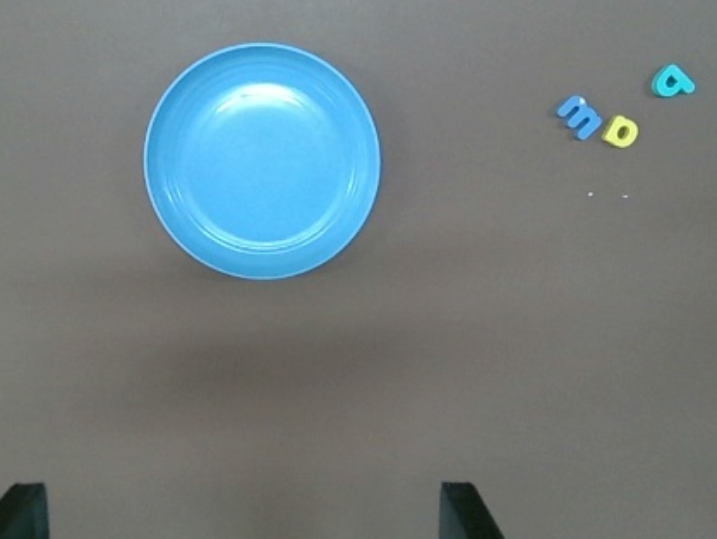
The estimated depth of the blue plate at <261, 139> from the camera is 57 cm.
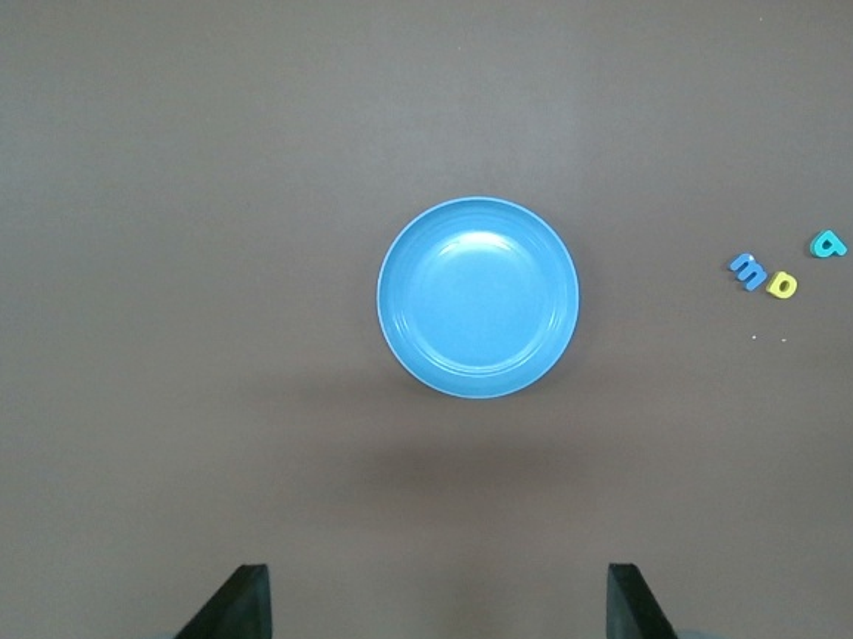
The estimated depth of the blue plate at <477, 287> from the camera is 58 cm.
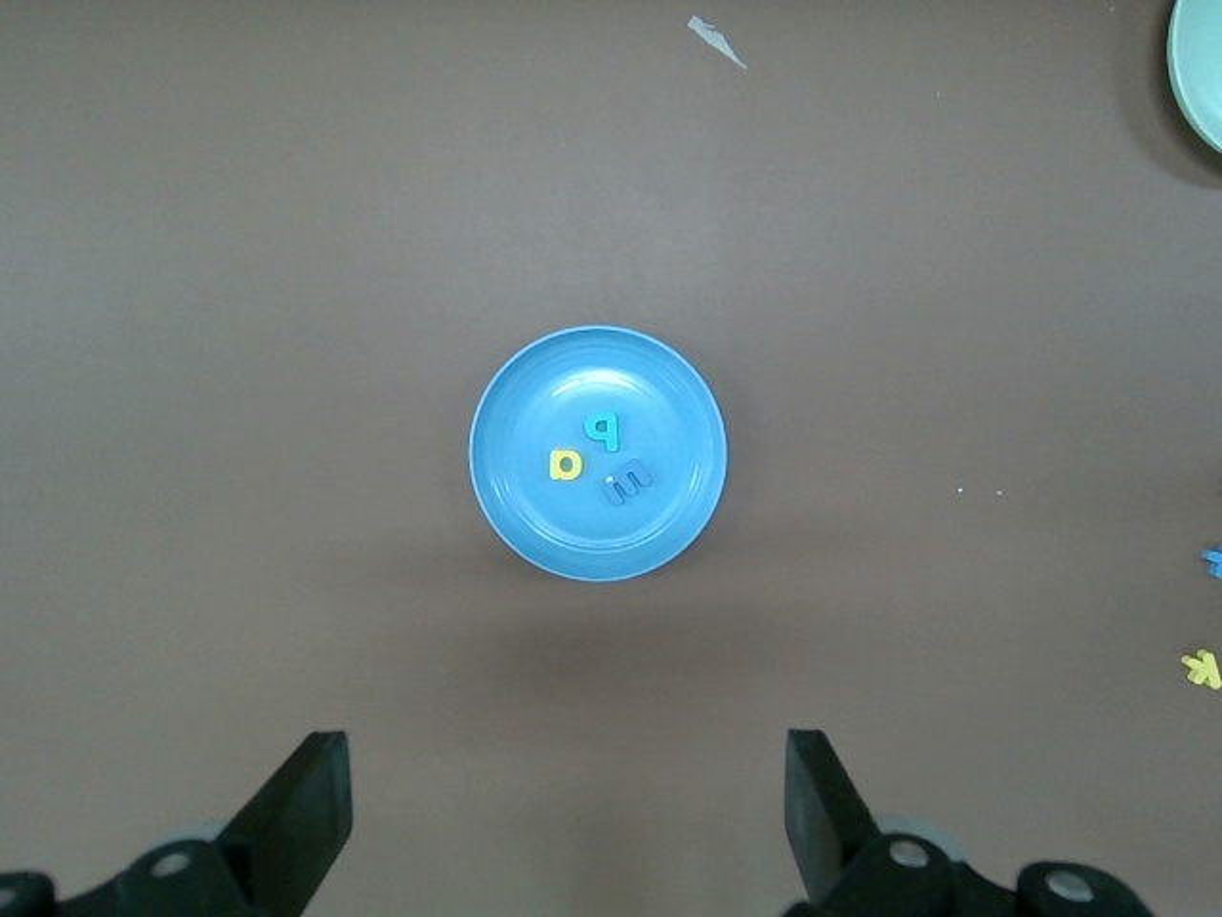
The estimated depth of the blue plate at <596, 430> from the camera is 59 cm.
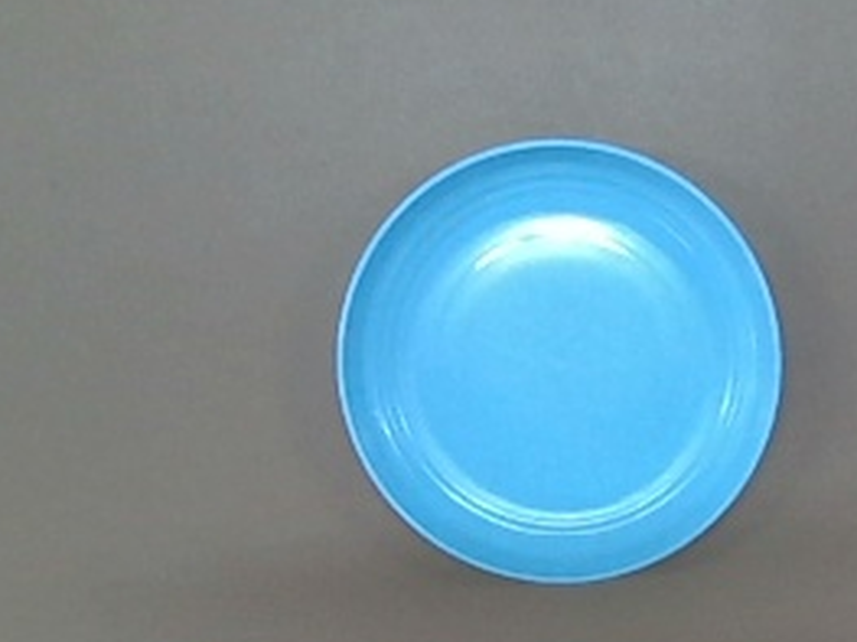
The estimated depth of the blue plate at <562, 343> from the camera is 58 cm.
